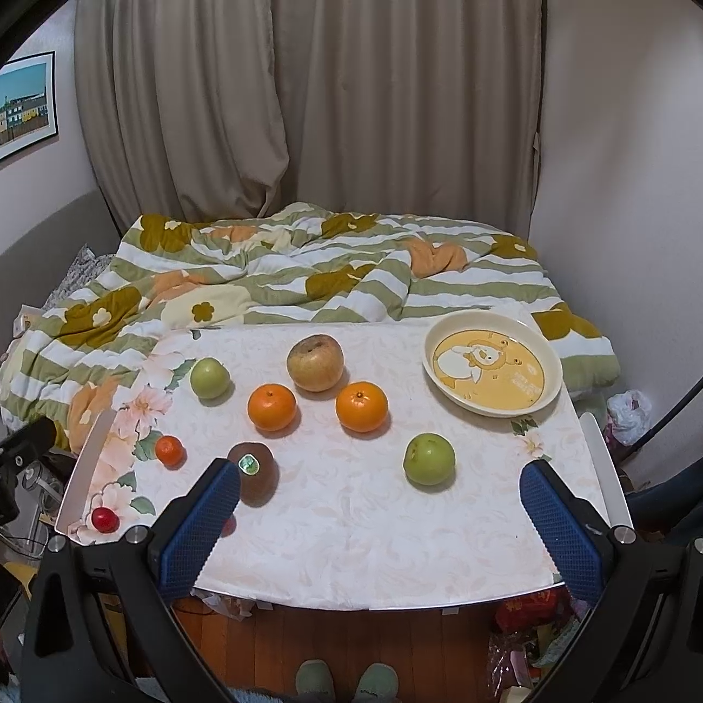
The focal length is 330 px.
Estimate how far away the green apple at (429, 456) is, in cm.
33.6
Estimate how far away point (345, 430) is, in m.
0.382
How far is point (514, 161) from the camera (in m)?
1.210
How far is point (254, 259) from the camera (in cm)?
100.3
